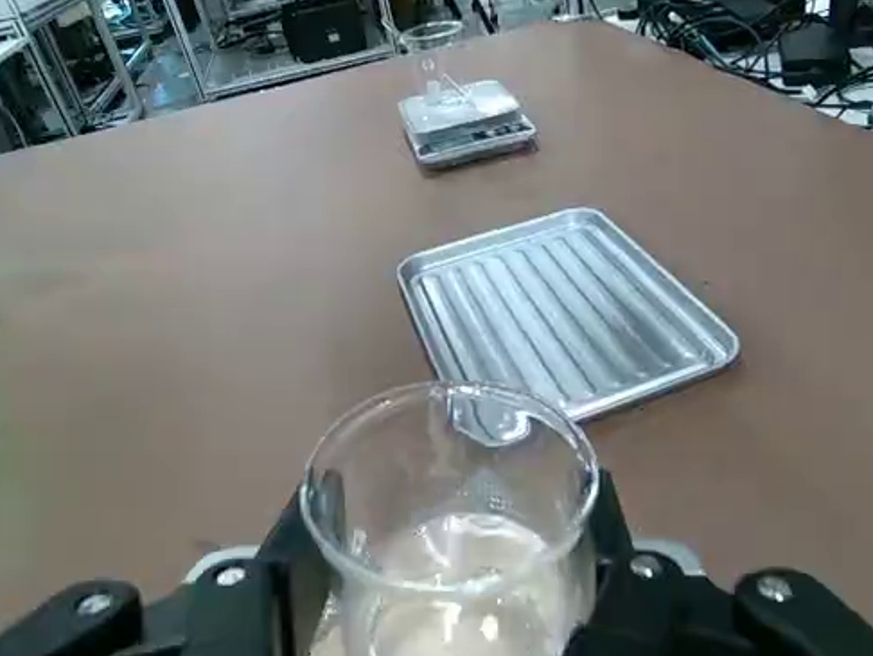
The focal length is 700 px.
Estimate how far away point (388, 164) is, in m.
0.876
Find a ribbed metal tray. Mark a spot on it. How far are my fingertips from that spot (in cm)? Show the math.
Where the fingertips would meet: pixel (461, 496), depth ≈ 15.6 cm
Ribbed metal tray: pixel (552, 308), depth ≈ 54.7 cm
Ahead = object depth - fingertip depth = 54.7 - 15.6 = 39.1 cm
Right of the fingertips ≈ 5.0 cm
Down from the fingertips ≈ -1.1 cm
Total distance = sqrt(ahead^2 + right^2 + down^2) = sqrt(39.1^2 + 5.0^2 + (-1.1)^2) = 39.4 cm
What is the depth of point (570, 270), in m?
0.590
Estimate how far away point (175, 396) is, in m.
0.534
